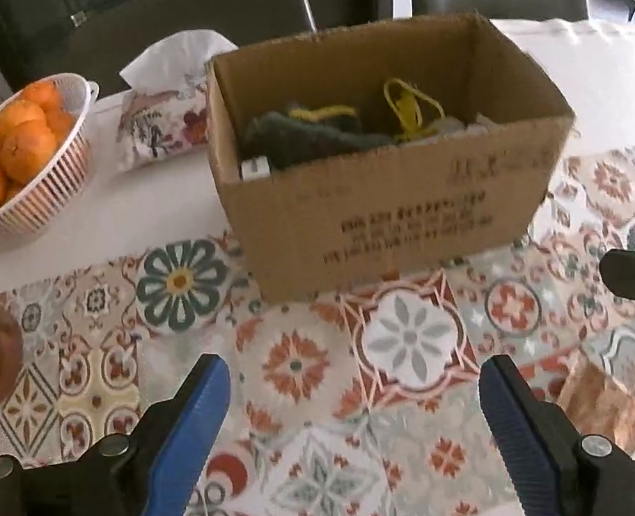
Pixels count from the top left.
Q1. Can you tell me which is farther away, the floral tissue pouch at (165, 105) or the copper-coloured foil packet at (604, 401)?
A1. the floral tissue pouch

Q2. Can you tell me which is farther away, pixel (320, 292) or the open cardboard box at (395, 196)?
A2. pixel (320, 292)

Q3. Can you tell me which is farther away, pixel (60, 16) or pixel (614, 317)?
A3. pixel (60, 16)

